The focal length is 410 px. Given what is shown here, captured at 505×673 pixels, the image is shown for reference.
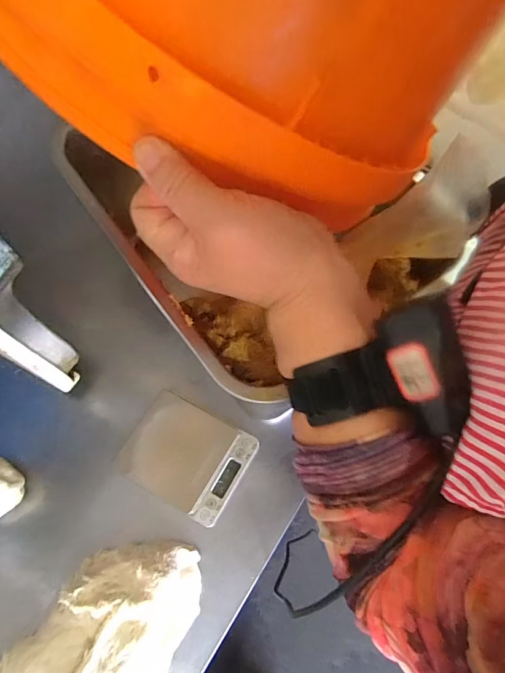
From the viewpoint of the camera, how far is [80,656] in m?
0.329

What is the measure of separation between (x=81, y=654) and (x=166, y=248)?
36.2cm

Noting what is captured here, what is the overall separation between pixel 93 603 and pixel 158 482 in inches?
4.82

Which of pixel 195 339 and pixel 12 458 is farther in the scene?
pixel 12 458

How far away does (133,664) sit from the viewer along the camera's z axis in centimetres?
31.7

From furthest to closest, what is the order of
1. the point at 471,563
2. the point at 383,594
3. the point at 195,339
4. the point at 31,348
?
the point at 31,348 > the point at 195,339 > the point at 383,594 > the point at 471,563

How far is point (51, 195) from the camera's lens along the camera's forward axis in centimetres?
62.5

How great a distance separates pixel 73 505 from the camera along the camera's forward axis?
1.368ft

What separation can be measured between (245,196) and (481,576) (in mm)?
198

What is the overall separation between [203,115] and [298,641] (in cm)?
127.0

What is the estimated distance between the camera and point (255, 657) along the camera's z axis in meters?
0.974

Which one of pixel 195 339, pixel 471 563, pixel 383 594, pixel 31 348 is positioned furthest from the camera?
pixel 31 348

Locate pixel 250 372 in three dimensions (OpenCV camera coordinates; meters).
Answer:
(0.000, 0.036, 0.357)

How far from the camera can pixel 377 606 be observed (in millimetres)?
195

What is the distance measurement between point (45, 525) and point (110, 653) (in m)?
0.146

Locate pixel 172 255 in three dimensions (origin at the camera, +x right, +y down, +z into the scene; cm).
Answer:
(-4.1, -3.9, 23.3)

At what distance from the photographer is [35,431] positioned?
1.497 feet

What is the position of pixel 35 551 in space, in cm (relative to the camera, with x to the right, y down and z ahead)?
(-21.9, 22.2, 39.2)

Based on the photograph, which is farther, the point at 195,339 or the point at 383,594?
the point at 195,339

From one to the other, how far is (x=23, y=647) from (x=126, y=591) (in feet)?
0.385

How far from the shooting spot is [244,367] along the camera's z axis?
358mm

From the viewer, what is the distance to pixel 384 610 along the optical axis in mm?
188

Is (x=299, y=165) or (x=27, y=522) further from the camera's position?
(x=27, y=522)
